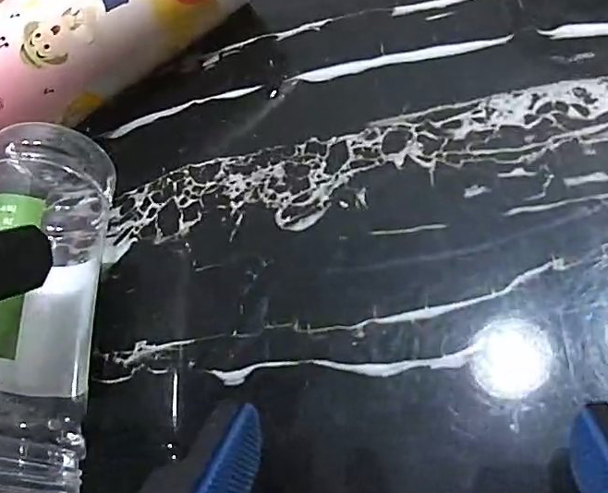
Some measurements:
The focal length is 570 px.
The distance between the lens and point (197, 166) is 22.5 centimetres.
Relative to the camera, point (269, 39) sits at a depth of 24.5 centimetres.
Measured point to point, point (197, 166) and point (269, 39) are 6.9 centimetres apart.
Seen from the camera, point (12, 298) lies at a depth of 16.5 centimetres.
Relative to the camera, point (395, 289) sits at a depth of 16.8 centimetres.
